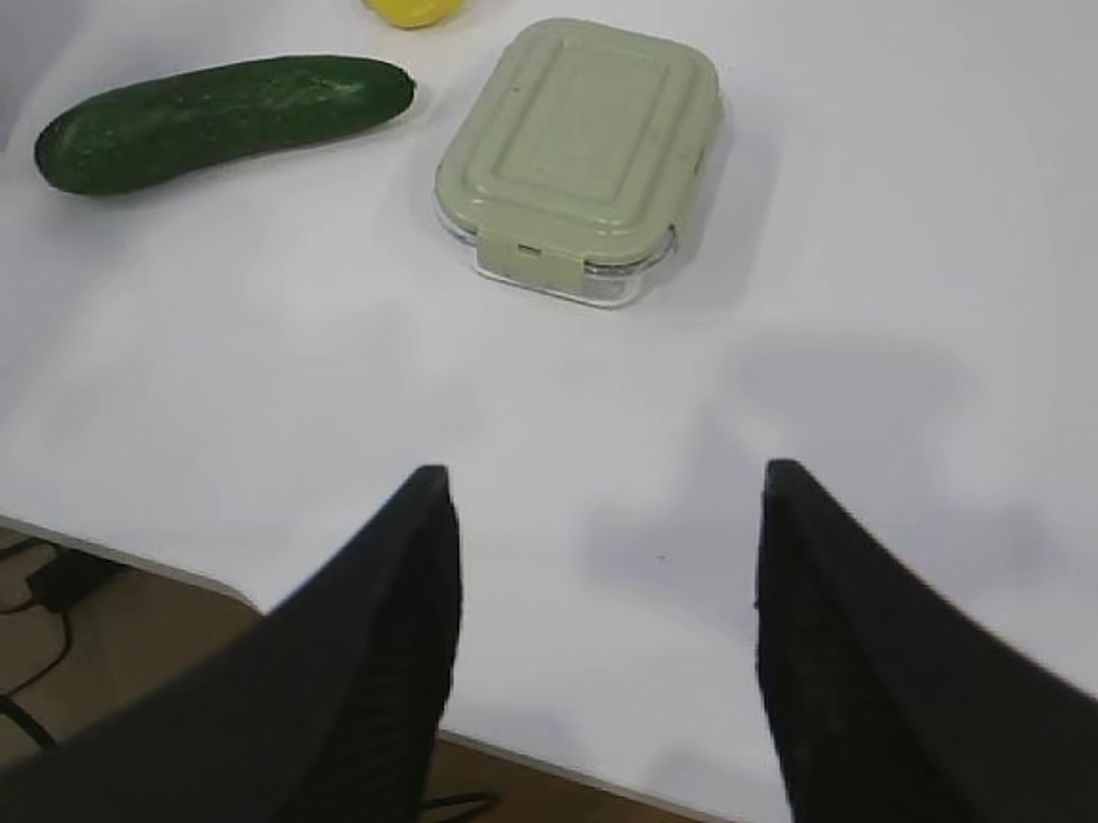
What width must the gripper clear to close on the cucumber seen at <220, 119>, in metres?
About 0.041m.
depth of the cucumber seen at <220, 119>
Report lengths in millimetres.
About 429mm.
